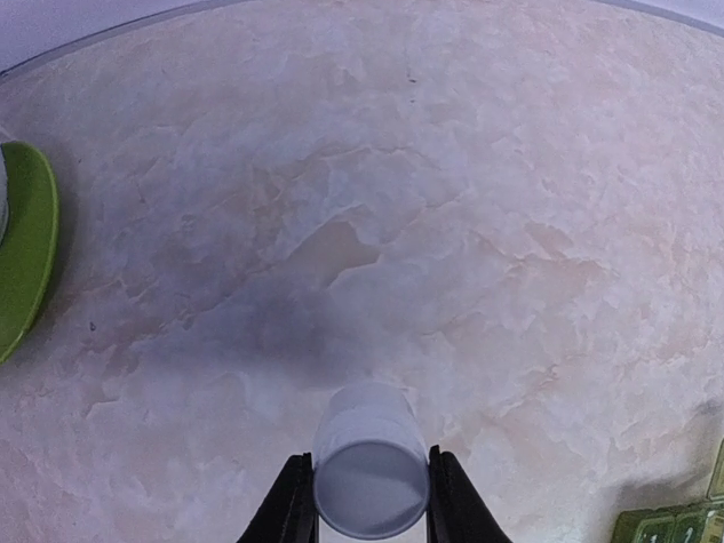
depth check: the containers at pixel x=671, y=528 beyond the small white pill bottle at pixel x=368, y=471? yep
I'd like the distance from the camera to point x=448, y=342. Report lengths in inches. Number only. 7.2
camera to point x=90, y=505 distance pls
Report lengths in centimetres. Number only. 15.9
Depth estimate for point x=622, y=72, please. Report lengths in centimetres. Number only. 22.8
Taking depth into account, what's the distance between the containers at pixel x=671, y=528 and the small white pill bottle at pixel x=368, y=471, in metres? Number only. 0.192
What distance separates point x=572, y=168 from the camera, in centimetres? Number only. 20.7
